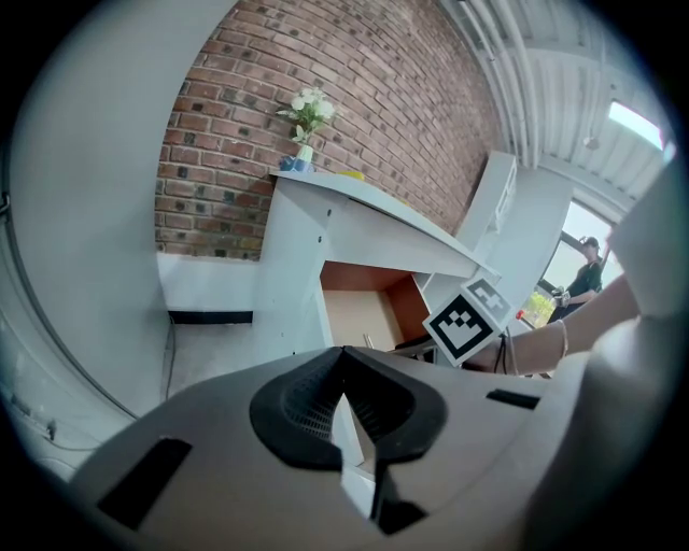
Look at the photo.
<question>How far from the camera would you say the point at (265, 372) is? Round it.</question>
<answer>7 cm</answer>
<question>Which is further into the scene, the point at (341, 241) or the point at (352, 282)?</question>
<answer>the point at (352, 282)</answer>
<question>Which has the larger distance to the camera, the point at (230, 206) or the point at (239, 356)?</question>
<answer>the point at (239, 356)</answer>
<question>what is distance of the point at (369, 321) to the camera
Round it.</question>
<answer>37 cm</answer>
